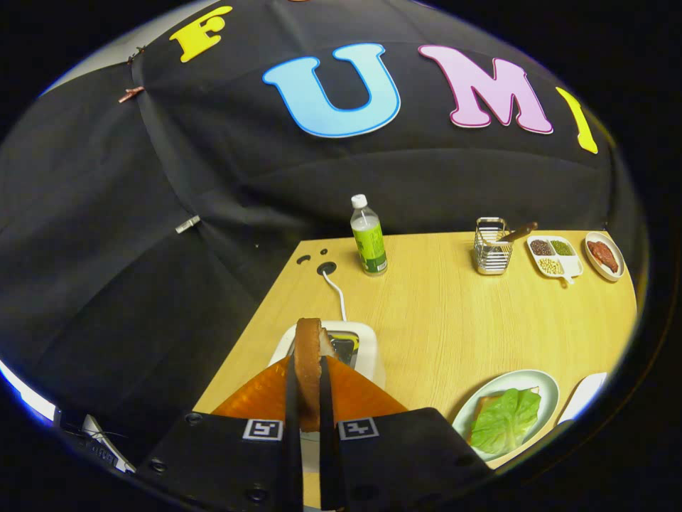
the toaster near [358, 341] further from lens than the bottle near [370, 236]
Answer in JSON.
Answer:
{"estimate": false}
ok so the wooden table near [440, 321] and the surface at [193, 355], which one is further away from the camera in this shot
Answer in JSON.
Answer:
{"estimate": "surface at [193, 355]"}
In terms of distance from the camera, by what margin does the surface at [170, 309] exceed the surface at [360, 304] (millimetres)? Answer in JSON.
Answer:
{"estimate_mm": 117}
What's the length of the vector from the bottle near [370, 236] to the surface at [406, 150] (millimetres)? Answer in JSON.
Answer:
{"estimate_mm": 279}
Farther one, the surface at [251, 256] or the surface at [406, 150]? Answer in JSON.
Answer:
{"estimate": "surface at [251, 256]"}
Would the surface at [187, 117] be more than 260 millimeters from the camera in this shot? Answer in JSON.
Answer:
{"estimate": true}
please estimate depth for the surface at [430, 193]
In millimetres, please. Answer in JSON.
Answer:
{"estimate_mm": 589}
